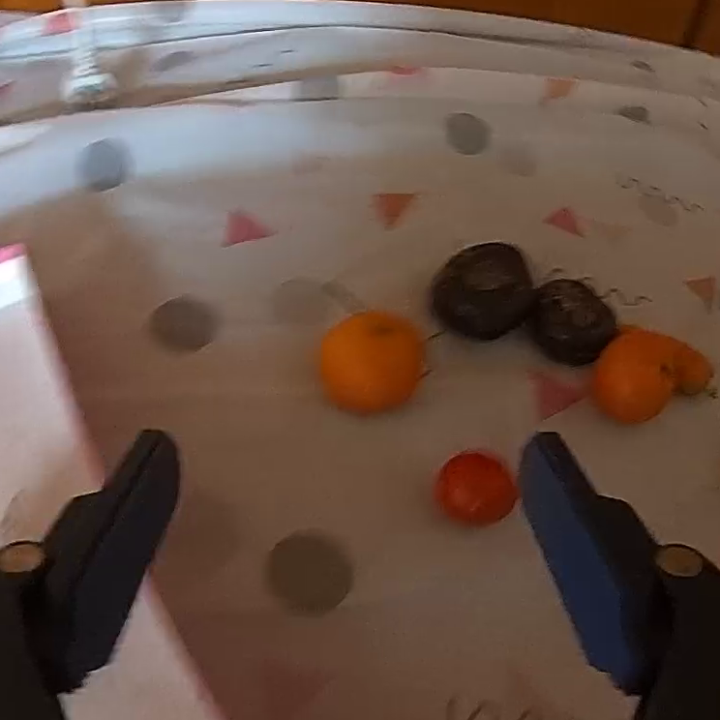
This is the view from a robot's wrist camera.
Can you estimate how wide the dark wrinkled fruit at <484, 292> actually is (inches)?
I'd put it at 1.9 inches.
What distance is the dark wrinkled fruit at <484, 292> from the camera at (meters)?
0.259 meters or so.
